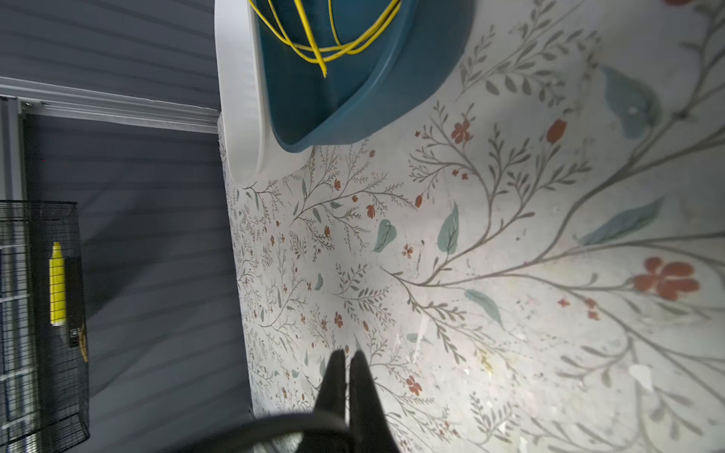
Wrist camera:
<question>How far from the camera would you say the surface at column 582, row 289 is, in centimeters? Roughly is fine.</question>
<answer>Around 12 cm</answer>
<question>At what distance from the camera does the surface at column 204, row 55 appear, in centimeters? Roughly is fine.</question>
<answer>Around 52 cm</answer>
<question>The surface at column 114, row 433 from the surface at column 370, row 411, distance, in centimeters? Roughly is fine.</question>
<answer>Around 76 cm</answer>
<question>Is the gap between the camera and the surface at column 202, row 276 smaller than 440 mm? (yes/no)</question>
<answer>No</answer>
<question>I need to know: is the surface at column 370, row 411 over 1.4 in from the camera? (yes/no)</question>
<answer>Yes</answer>
